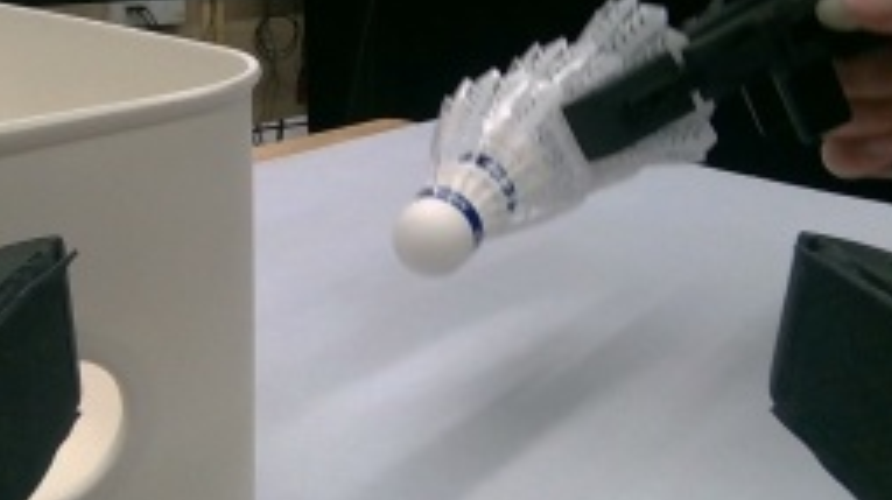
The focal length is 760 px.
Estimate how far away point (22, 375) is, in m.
0.074
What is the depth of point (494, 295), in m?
0.382
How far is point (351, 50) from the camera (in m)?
1.601
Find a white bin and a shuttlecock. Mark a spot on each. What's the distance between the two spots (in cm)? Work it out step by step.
White bin: at (96, 127), depth ≈ 10.6 cm
Shuttlecock: at (512, 169), depth ≈ 25.6 cm
Offset in the image plane ≈ 9.2 cm
Depth offset = 25.6 − 10.6 = 15.0 cm
Total distance = √(offset in the image plane² + depth offset²) = √(9.2² + 15.0²) = 17.6 cm
